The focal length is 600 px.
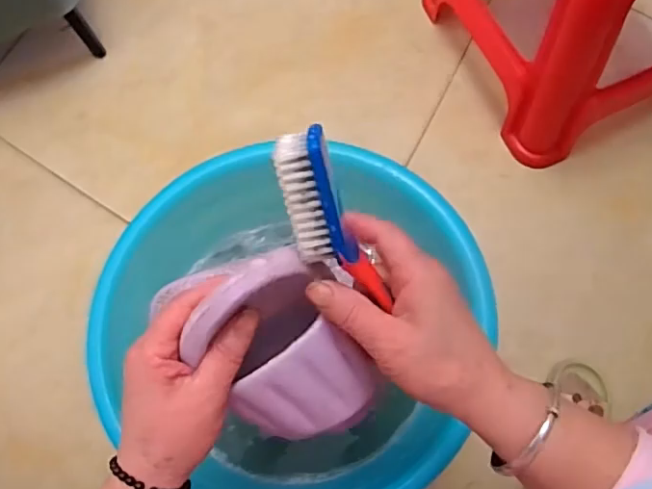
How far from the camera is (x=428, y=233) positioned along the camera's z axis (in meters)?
0.525

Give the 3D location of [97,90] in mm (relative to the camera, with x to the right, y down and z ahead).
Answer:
(-401, -270, 971)

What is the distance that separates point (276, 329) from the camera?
0.363 m

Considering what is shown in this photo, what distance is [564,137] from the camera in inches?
33.12

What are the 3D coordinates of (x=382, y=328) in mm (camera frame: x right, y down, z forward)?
(31, 45, 318)

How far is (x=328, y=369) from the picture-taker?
0.343 metres

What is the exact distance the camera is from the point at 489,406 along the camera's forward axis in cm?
31.0

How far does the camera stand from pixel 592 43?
0.656 m

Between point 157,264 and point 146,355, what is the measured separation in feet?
0.742

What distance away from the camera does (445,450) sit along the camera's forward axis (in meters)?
0.476

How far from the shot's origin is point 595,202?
34.00 inches

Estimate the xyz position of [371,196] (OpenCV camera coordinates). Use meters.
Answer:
(0.041, -0.043, 0.534)

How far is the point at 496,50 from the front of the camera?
0.803 metres
